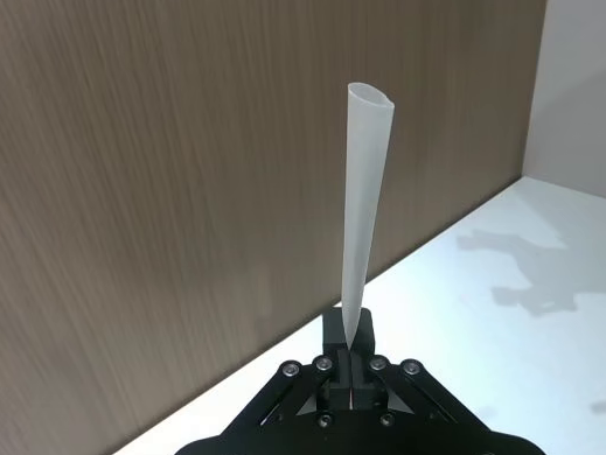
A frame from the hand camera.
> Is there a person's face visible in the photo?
No, there isn't
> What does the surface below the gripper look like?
A plain white flat surface
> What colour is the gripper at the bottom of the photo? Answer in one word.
Black
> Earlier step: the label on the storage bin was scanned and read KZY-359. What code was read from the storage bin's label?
KZY-359
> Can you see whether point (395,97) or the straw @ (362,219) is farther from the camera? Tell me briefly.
Looks like point (395,97).
